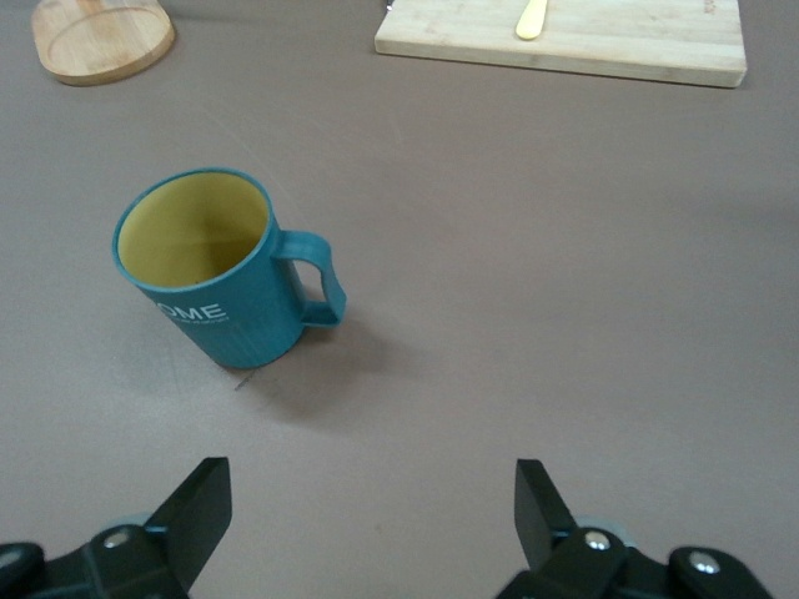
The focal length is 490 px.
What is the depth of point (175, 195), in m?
0.274
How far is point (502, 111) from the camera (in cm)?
41.9
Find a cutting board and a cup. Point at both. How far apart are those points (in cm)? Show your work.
Cutting board: pixel (658, 40), depth ≈ 43.1 cm
Cup: pixel (201, 242), depth ≈ 30.3 cm
Gap across the image ≈ 40.8 cm
Depth gap = 43.1 − 30.3 = 12.8 cm
Distance = √(gap across the image² + depth gap²) = √(40.8² + 12.8²) = 42.8 cm
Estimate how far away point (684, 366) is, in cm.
28.8
